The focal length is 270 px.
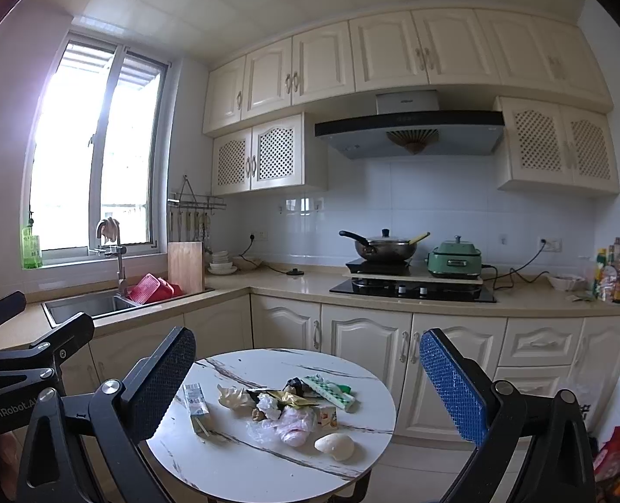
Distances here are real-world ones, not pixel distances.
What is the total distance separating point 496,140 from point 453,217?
1.702 feet

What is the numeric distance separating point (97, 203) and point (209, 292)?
843 millimetres

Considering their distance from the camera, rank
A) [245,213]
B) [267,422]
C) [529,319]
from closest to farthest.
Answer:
[267,422], [529,319], [245,213]

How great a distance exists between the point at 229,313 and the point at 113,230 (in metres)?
0.686

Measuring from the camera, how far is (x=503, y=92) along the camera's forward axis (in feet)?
2.901

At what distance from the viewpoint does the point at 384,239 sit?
1198 millimetres

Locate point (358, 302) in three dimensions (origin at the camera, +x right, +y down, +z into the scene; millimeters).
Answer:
(199, 211, 1084)

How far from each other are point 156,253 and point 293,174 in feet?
3.162

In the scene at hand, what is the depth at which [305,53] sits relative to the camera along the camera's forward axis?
1254 millimetres

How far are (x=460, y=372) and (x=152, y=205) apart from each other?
1.778 m

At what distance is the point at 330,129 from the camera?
1.195 m

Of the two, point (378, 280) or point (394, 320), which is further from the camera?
point (378, 280)

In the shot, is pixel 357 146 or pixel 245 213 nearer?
pixel 357 146

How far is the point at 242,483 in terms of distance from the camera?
29.0 cm

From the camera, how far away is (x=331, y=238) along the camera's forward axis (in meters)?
1.738

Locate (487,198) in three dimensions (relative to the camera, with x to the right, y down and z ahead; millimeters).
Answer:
(1018, -309, 1287)

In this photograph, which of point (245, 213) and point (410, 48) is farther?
point (245, 213)

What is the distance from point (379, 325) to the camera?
1.053 m

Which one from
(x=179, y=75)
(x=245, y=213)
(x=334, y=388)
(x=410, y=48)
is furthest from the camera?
(x=245, y=213)

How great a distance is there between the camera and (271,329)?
4.284 feet

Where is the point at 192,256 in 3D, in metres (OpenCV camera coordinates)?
(-0.575, 0.023, 1.239)

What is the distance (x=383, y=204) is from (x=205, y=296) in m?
1.120

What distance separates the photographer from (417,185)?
1472 millimetres
